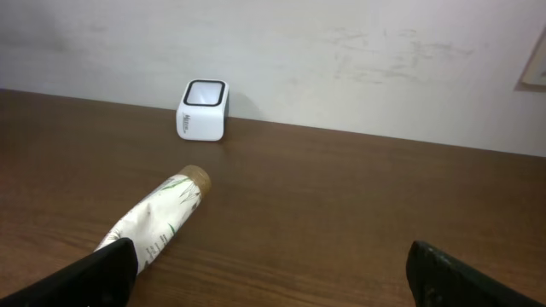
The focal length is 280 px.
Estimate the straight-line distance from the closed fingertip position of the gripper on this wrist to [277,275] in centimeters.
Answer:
21.2

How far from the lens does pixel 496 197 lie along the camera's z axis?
1.421 feet

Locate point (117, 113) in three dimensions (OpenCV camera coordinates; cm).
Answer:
(-35.8, -9.0, 64.3)

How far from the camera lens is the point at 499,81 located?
1.695 ft

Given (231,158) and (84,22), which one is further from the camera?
(84,22)

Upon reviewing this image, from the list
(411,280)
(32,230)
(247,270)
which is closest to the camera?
(411,280)

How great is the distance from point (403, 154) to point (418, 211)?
0.572 feet

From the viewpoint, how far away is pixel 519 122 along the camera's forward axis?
54.3 cm

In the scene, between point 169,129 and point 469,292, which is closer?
point 469,292

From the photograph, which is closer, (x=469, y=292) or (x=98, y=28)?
(x=469, y=292)

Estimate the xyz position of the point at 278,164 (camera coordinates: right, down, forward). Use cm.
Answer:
(1.4, 2.0, 48.4)

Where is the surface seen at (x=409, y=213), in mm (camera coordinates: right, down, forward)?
(193, 85, 384)

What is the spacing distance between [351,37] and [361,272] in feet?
1.400

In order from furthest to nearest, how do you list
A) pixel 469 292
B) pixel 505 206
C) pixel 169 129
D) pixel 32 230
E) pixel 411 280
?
pixel 169 129 > pixel 505 206 > pixel 32 230 > pixel 411 280 > pixel 469 292

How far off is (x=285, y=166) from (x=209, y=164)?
130 millimetres

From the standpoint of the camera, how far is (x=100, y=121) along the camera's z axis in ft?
1.969

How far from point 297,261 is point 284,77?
0.403m

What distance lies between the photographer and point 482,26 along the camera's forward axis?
48.2cm

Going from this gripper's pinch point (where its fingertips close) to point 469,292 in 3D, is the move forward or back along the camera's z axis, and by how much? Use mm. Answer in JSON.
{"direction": "back", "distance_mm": 29}

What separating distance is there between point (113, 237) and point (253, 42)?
45.8cm

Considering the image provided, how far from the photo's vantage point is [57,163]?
17.66 inches

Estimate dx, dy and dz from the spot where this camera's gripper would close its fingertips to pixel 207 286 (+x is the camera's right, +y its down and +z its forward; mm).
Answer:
(-61, 97, 175)

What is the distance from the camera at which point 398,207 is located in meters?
0.394

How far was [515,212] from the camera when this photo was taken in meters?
0.402

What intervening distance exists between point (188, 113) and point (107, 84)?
0.320 meters

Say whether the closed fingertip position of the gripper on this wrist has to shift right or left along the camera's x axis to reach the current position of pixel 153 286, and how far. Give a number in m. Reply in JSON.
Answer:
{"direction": "left", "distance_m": 0.114}

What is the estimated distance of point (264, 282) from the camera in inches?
10.89
